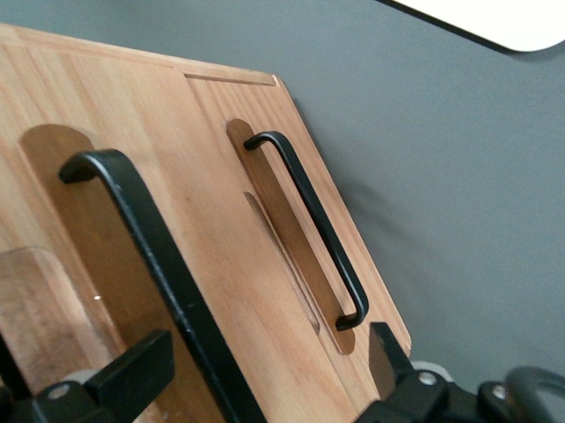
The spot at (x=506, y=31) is 0 cm above the work surface.
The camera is 36 cm above the work surface.
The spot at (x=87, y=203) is 28 cm above the work surface.
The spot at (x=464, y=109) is 0 cm above the work surface.
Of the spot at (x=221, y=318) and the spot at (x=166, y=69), the spot at (x=221, y=318) is higher.
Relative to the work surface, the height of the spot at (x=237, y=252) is 20 cm.
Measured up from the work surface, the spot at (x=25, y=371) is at 32 cm.
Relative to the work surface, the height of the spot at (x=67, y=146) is 27 cm.
